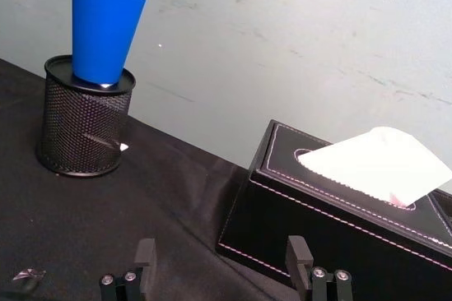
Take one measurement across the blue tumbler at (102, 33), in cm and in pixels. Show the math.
True size ≈ 5.0 cm
Opposite edges: (73, 24), (131, 42)
Size in pixels = √((131 − 73)² + (42 − 24)²) = 61 px
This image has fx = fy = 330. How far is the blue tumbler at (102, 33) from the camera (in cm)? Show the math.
Depth = focal length × true size ÷ size in pixels = 330 × 5.0 ÷ 61 = 27.0 cm
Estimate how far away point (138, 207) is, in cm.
31.2
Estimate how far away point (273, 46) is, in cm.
61.9
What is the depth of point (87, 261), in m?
0.245
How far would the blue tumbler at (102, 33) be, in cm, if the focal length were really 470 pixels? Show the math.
Depth = focal length × true size ÷ size in pixels = 470 × 5.0 ÷ 61 = 38.5 cm
